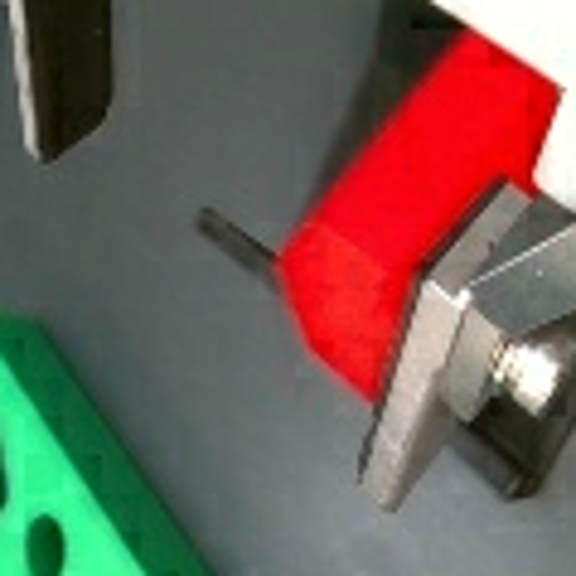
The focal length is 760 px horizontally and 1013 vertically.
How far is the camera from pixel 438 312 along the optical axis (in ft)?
0.359

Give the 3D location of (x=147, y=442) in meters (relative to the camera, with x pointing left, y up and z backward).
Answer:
(0.065, -0.053, -0.343)

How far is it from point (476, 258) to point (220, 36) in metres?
0.265

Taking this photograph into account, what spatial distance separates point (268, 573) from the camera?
1.031 feet

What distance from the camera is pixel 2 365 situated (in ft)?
1.044

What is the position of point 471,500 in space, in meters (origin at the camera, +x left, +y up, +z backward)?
(-0.068, -0.060, -0.290)

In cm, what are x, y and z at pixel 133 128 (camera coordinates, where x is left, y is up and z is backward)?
(7.5, 5.8, -36.8)

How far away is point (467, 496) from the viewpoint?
291 mm

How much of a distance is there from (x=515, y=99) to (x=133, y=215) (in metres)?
0.185

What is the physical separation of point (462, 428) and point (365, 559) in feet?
0.277

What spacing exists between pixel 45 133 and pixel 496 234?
0.285 feet

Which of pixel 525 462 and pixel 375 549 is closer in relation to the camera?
pixel 525 462

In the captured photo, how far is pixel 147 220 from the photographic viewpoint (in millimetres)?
359

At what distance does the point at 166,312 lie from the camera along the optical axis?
0.348m

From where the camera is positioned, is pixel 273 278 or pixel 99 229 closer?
pixel 273 278

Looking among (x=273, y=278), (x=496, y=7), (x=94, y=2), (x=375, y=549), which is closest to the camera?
(x=496, y=7)

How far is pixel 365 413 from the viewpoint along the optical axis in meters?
0.309

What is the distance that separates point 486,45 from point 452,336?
16.0cm

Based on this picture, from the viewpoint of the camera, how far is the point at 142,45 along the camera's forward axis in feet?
1.220

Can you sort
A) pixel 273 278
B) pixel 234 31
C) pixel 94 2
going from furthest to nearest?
pixel 234 31
pixel 273 278
pixel 94 2

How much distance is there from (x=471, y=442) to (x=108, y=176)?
212 millimetres

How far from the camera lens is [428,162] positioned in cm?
22.8

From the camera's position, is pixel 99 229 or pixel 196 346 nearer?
pixel 196 346
